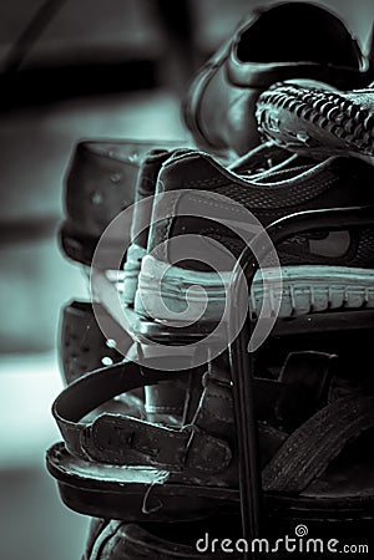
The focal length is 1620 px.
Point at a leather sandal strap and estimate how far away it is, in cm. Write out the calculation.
Position in the image: (131, 429)
Edges: (57, 397), (227, 463)
Apparent span = √((227 − 57)² + (463 − 397)²) = 182 px
Physical span ≈ 9.8 cm
Distance from the camera = focal length × physical span ÷ apparent span = 1620 × 9.8 ÷ 182 = 87.2 cm
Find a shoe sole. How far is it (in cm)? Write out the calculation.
Position in the image: (131, 273)
Edges: (126, 304), (136, 245)
Apparent span = √((136 − 126)² + (304 − 245)²) = 60 px
Physical span ≈ 3.5 cm
Distance from the camera = focal length × physical span ÷ apparent span = 1620 × 3.5 ÷ 60 = 94.5 cm
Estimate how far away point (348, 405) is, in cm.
90.2
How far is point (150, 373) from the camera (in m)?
0.943
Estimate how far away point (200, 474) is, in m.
0.880
